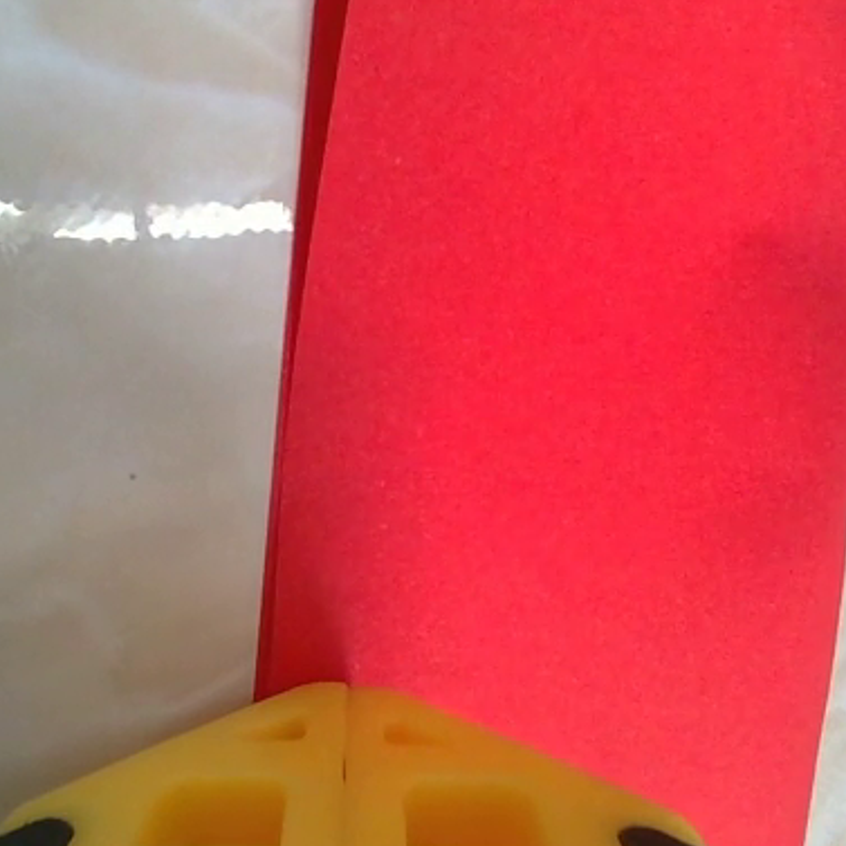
Say how far the tool tip is from the red paper at column 620, row 146.
Answer:
6.8 centimeters
